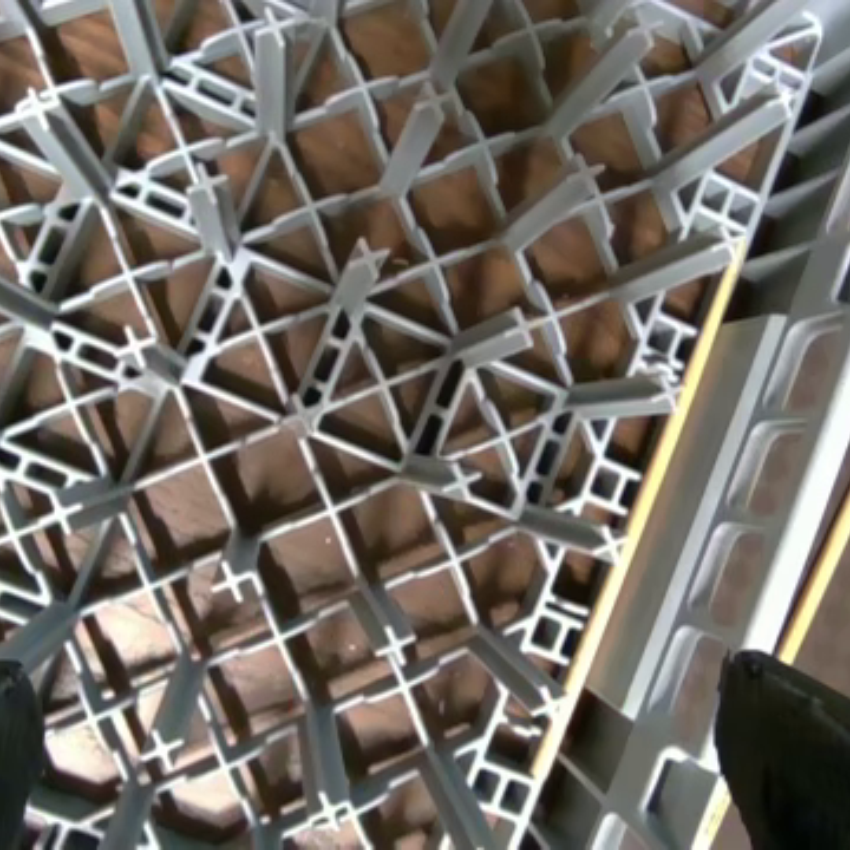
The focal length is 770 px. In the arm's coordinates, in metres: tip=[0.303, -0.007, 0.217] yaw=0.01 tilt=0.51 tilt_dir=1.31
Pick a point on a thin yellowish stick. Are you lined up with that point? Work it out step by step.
Thin yellowish stick: at (641, 518)
Spot straight below the gripper: (285, 528)
Error right in the image ≈ 0.145 m
Error up in the image ≈ 0.004 m
Image right, in the arm's axes = (cos(yaw), sin(yaw)) = (cos(0.01), sin(0.01)) = (1.000, 0.010)
Image up, in the arm's axes = (-sin(yaw), cos(yaw)) = (-0.010, 1.000)
Move = error right × image right + error up × image up = 0.145 × (1.000, 0.010) + 0.004 × (-0.010, 1.000) = (0.145, 0.005) m
Target = tip + move = (0.303, -0.007) + (0.145, 0.005) = (0.448, -0.002) m
Distance to move = √(0.145² + 0.005²) = 0.145 m
Lined up (within 0.02 m)? 0.145 ≥ 0.02, so no
